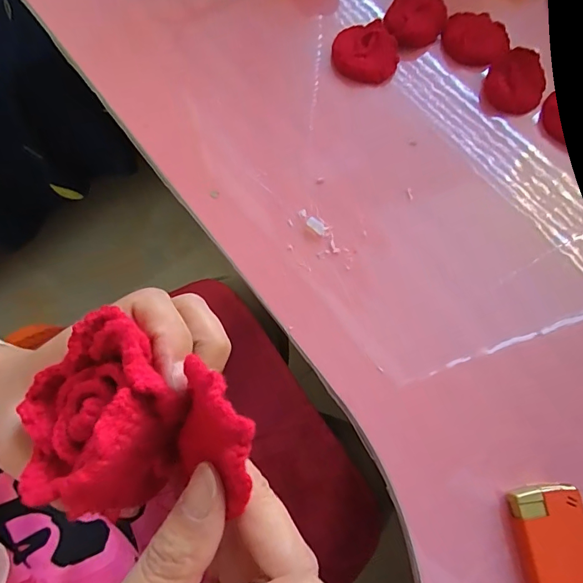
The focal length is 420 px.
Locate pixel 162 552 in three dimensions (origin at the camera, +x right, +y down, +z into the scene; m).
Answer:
(-0.039, 0.078, 0.126)

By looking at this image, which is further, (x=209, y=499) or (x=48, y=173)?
(x=48, y=173)

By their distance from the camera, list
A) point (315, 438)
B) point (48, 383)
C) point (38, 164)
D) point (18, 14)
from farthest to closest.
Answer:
point (38, 164) → point (18, 14) → point (315, 438) → point (48, 383)

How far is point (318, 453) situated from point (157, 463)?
38.8 cm

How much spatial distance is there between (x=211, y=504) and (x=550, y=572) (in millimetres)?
204

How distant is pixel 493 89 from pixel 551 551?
31.0cm

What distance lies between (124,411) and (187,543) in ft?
0.148

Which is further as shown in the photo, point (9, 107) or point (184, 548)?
point (9, 107)

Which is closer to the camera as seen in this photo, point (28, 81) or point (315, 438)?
point (315, 438)

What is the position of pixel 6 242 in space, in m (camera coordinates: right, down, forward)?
(-0.631, -0.109, 0.928)

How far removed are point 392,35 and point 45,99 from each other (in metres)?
0.734

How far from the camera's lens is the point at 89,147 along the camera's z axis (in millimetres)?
901

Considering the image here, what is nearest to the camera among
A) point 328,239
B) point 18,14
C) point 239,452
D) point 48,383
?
point 239,452

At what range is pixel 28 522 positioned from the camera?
306mm

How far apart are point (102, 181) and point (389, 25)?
0.799 meters

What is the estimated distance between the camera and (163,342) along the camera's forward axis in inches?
6.38

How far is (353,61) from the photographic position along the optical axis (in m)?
0.327

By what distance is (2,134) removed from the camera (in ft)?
2.593

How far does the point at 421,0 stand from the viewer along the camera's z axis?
33.3 centimetres

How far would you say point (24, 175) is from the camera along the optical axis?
0.855 metres

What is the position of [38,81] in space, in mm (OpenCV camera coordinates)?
(-466, -385, 771)

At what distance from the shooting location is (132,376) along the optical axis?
14.1cm

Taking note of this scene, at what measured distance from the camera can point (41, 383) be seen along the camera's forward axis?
0.171 m
